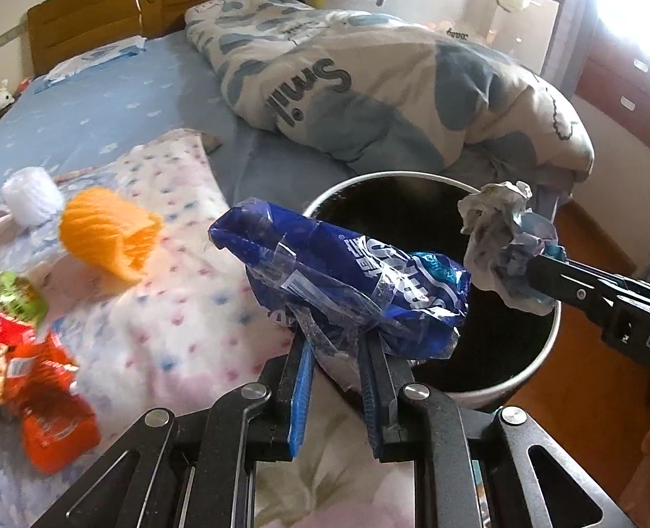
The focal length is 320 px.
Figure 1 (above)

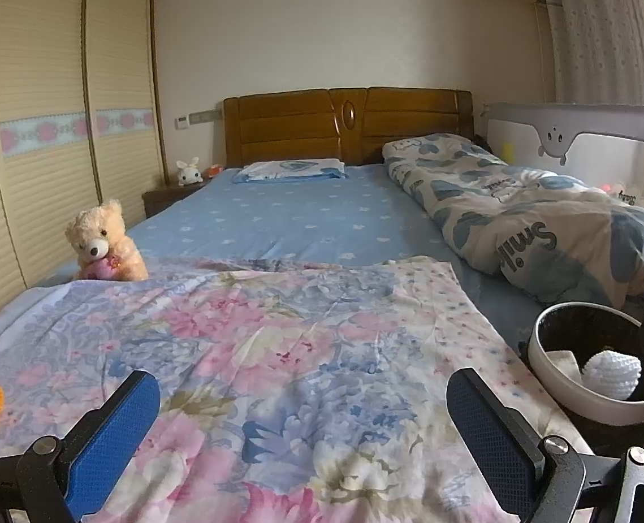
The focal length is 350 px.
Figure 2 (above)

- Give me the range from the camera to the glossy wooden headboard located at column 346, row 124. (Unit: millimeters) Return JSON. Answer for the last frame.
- {"value_mm": 2269}
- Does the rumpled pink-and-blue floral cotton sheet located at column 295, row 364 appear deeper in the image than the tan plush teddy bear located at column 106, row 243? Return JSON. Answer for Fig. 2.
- {"value": false}
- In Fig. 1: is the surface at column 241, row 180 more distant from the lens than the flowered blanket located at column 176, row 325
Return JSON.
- {"value": true}
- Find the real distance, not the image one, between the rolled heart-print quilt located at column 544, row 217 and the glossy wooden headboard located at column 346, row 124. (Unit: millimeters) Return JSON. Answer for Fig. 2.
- {"value_mm": 1929}
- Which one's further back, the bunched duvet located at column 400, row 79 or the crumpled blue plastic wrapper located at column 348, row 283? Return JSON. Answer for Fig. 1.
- {"value": "bunched duvet"}
